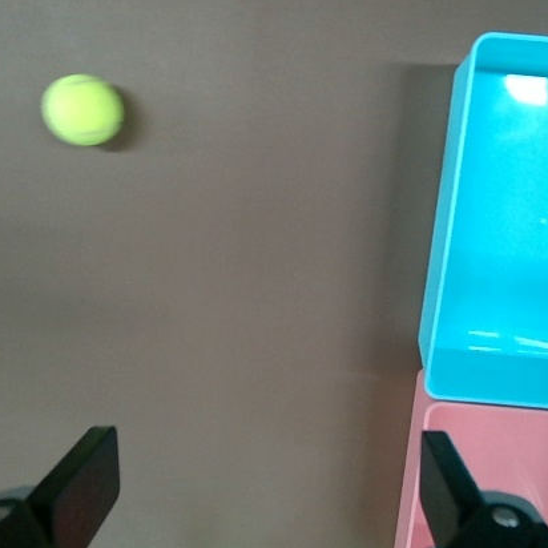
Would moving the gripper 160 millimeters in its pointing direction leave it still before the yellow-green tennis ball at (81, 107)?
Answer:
yes
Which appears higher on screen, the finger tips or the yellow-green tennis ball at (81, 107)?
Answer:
the yellow-green tennis ball at (81, 107)
